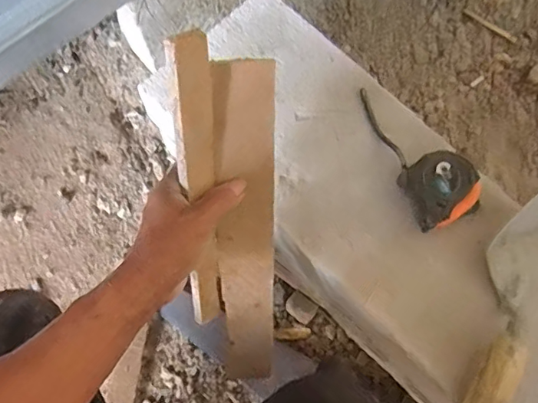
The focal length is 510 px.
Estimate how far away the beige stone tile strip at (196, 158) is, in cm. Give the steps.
Endpoints: (185, 31), (214, 317)
Physical size ~ 23.8 cm
Size in pixels = sqrt((214 - 185)**2 + (317 - 31)**2) = 287 px
Depth = focal length * physical size / size in pixels = 510 * 23.8 / 287 = 42.3 cm
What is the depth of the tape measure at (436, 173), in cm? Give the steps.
Endpoints: (363, 88), (434, 229)
Physical size ~ 16.0 cm
Size in pixels = sqrt((434 - 363)**2 + (229 - 88)**2) = 158 px
Depth = focal length * physical size / size in pixels = 510 * 16.0 / 158 = 51.6 cm
